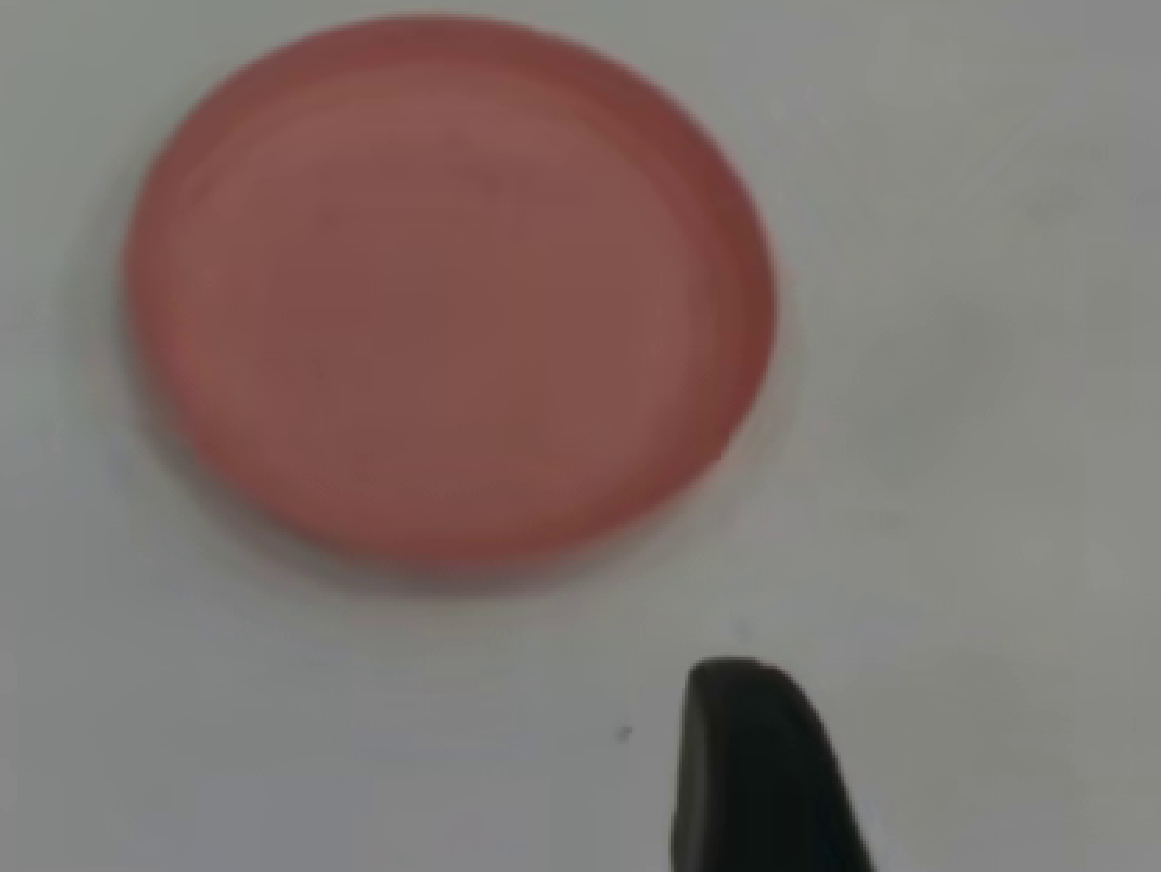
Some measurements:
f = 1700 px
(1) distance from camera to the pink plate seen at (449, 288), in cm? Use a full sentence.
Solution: The z-distance from the camera to the pink plate seen at (449, 288) is 53.7 centimetres.
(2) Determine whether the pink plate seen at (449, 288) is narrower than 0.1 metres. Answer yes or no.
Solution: no
